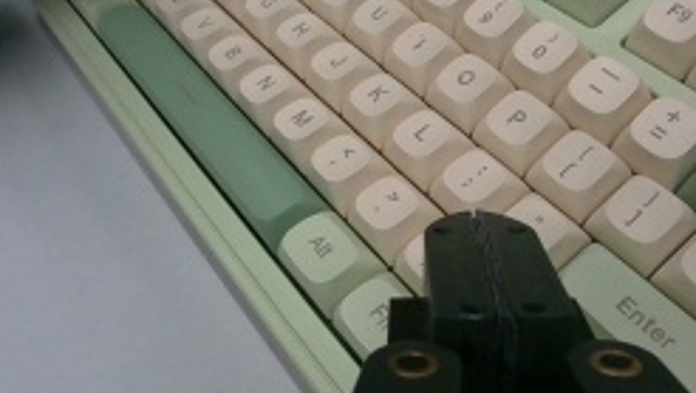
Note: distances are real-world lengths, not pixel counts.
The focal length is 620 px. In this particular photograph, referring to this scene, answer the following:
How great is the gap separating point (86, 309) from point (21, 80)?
117mm

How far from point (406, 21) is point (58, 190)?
12.9 cm

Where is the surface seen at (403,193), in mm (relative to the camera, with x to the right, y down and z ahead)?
(13, -1, 145)

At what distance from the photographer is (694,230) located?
12.1cm

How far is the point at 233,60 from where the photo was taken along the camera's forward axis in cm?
18.6

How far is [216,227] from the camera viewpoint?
0.162 metres

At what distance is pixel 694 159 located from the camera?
126 mm

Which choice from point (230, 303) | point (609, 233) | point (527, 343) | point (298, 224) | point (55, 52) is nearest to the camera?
point (527, 343)

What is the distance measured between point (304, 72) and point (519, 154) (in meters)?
0.070

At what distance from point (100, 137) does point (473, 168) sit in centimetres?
14.3

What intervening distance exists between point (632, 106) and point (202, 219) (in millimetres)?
111

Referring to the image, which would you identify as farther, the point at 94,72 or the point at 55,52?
the point at 55,52

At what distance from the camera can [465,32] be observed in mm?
166

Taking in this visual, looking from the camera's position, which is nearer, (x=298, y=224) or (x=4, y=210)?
(x=298, y=224)

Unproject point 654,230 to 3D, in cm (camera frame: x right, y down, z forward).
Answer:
(6.3, 0.7, 12.0)

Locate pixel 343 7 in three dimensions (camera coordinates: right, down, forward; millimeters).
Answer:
(-1, -56, 186)

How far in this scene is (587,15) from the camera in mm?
159

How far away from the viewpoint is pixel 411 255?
0.444 feet

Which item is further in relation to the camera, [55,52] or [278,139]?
[55,52]

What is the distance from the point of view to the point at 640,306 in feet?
0.374

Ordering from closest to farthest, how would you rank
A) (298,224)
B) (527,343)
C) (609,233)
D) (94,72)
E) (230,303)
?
(527,343) → (609,233) → (298,224) → (230,303) → (94,72)

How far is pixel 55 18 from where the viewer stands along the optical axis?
0.235 meters

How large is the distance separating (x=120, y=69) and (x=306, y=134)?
0.263 ft
